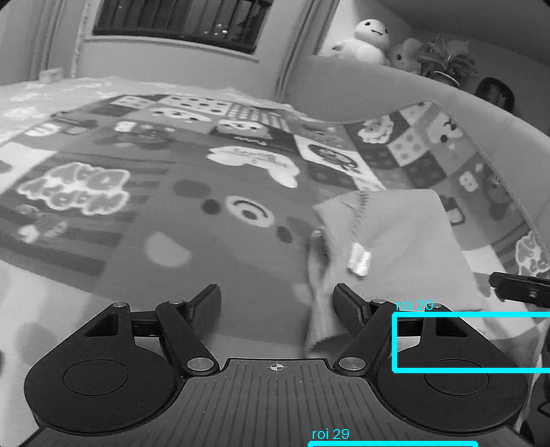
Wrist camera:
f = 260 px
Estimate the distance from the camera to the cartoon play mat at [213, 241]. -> ~20.6cm
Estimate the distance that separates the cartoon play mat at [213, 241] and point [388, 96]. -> ~77.1cm
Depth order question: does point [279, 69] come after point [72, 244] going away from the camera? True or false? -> true
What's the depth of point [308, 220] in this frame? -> ~29.5cm
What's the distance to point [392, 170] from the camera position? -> ~60.8cm
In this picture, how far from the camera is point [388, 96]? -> ~69.1cm
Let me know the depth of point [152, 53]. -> ~145.8cm
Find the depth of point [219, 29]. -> ~162.2cm
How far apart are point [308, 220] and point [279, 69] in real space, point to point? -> ~203.5cm
